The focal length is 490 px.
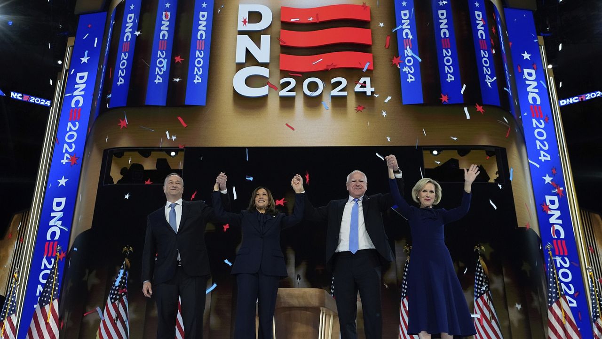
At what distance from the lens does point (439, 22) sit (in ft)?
21.2

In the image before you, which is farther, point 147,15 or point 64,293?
point 147,15

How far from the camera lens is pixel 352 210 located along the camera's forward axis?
3490 mm

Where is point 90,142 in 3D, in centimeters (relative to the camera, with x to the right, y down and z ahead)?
(-265, -33, 615)

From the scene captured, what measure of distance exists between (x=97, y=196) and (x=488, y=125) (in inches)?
189

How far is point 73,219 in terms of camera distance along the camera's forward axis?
231 inches

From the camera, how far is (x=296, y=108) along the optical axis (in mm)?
6176

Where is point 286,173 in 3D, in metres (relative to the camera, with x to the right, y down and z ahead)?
(-0.17, 0.05, 5.84)

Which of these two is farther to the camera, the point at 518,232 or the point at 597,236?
the point at 597,236

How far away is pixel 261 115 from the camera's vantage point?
242 inches

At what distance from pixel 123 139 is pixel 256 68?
189 cm

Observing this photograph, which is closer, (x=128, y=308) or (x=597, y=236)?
(x=128, y=308)

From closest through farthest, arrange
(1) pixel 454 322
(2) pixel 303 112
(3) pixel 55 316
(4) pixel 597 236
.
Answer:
1. (1) pixel 454 322
2. (3) pixel 55 316
3. (2) pixel 303 112
4. (4) pixel 597 236

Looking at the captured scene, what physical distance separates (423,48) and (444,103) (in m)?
0.84

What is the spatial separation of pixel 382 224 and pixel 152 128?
145 inches

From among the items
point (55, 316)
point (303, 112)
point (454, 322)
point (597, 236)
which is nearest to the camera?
point (454, 322)

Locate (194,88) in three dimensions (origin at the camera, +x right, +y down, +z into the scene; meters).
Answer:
(-1.35, -1.02, 6.16)

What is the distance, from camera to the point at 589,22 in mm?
7895

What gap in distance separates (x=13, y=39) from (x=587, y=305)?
31.2 ft

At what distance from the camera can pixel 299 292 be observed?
3.51 m

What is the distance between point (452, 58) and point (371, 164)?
5.86 feet

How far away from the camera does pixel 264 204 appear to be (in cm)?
361

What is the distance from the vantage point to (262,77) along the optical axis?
632 centimetres
